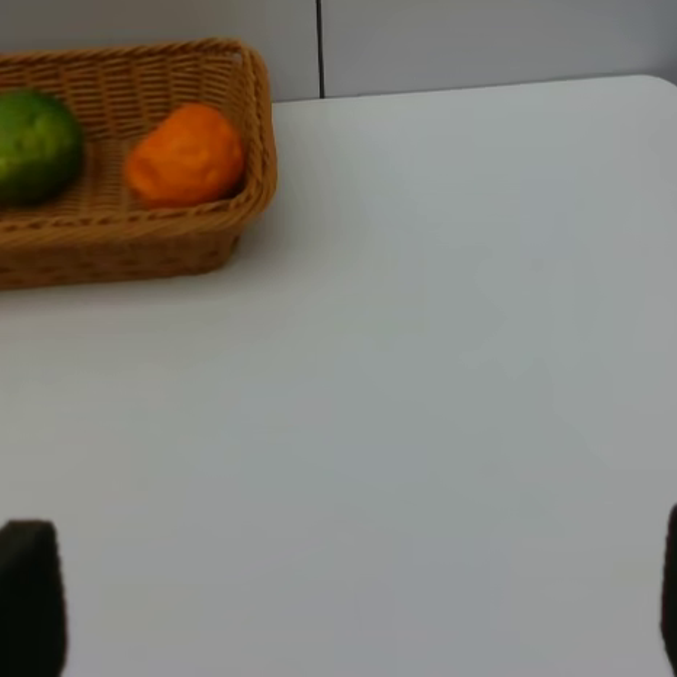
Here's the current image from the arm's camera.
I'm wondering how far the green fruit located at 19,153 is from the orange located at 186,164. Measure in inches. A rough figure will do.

5 inches

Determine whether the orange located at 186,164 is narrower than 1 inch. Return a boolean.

false

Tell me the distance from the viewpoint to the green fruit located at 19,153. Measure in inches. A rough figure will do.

22 inches

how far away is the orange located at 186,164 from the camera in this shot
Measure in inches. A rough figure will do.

20 inches

